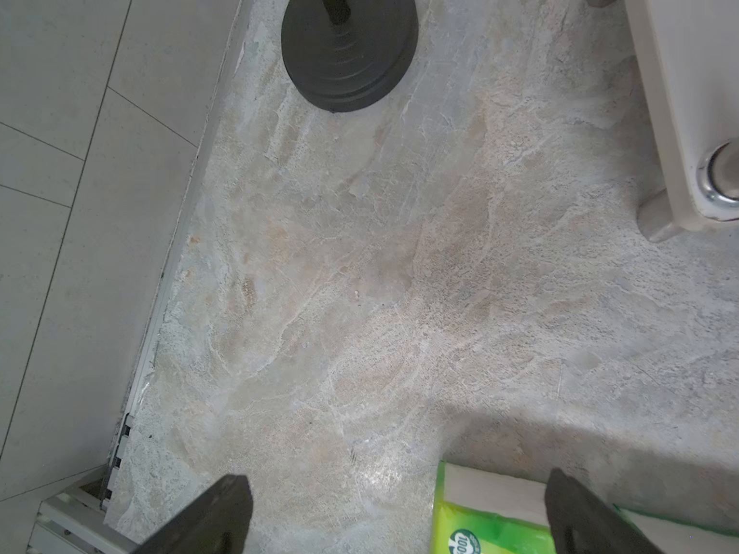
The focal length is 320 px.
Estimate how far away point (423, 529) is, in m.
0.228
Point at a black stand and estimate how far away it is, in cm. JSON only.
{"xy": [346, 47], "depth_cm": 24.5}
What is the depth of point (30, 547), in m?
0.293
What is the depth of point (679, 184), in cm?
15.7
